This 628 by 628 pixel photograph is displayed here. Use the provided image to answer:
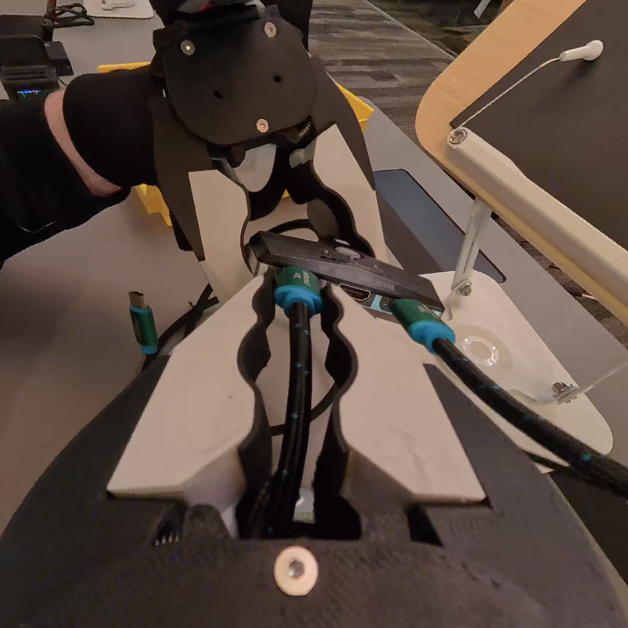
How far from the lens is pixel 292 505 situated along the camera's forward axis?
0.088 m

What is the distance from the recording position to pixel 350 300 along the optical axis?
121 millimetres

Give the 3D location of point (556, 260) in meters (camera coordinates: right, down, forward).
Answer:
(0.148, -0.033, 0.231)

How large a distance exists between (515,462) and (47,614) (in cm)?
7.8

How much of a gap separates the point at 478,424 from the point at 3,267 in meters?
0.453

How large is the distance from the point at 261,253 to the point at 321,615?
0.130 meters

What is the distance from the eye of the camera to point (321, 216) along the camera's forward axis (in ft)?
0.756

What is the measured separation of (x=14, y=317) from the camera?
1.040 feet

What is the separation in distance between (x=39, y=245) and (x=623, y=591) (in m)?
0.591

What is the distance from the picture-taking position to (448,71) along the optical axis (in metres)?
0.303

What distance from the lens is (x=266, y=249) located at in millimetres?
155

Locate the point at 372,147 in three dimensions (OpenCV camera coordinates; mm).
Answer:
(96, -281, 620)

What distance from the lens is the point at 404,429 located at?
0.249 ft

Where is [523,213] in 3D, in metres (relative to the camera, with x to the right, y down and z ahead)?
(0.130, -0.063, 0.235)

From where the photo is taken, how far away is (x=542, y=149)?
0.244 meters

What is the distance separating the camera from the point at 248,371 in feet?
0.318

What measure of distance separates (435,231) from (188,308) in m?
0.337
